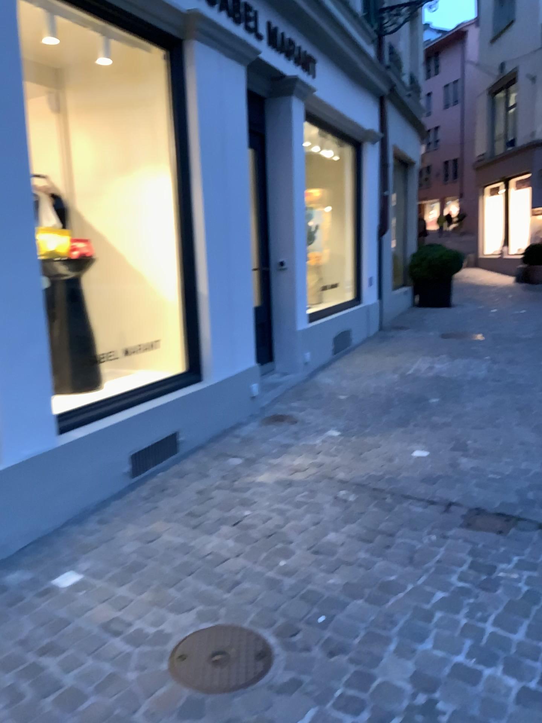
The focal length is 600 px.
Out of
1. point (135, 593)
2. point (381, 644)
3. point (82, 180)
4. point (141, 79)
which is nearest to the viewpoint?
point (381, 644)

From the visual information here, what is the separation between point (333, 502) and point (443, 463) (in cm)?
84

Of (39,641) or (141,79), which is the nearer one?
(39,641)

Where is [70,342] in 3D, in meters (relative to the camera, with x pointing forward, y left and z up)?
(3.59, 1.18, 0.07)

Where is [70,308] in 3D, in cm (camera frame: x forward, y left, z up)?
(359, 118, 27)

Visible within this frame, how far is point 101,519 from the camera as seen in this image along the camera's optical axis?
290cm

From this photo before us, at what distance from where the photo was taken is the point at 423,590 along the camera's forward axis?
2.27 m

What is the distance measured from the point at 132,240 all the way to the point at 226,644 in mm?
2922

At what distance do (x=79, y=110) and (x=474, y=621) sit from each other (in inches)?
154

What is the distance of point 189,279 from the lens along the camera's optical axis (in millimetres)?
4062

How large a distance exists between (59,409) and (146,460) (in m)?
0.65

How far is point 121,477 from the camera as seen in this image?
10.8 feet

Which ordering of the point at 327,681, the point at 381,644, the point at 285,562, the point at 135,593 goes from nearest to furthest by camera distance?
the point at 327,681
the point at 381,644
the point at 135,593
the point at 285,562

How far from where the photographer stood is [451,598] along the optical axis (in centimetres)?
221

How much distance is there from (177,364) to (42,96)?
213 cm

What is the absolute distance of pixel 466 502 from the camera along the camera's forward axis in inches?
118

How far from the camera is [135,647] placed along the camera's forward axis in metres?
1.99

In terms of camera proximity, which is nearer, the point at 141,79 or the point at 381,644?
the point at 381,644

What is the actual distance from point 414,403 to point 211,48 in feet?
9.58

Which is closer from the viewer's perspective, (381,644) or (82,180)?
(381,644)

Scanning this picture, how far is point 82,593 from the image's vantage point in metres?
2.30

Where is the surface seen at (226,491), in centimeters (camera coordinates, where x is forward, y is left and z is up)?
(319, 23, -73)

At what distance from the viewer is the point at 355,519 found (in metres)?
2.85
